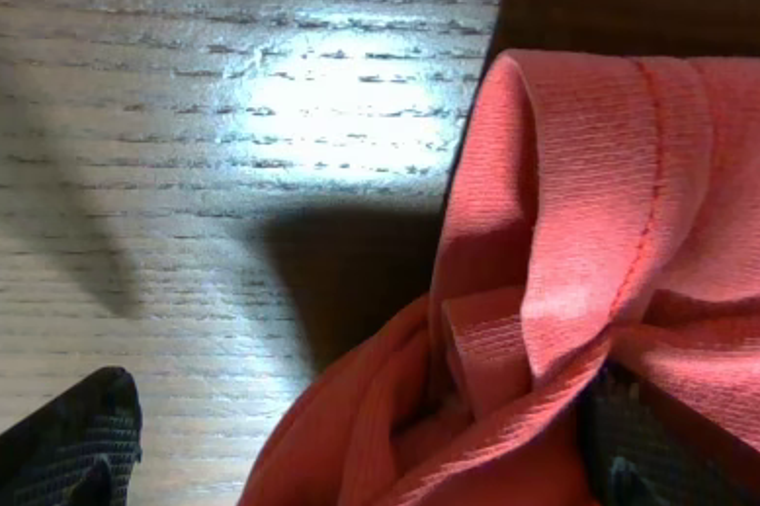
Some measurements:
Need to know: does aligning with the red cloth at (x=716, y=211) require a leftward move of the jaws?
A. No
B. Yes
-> A
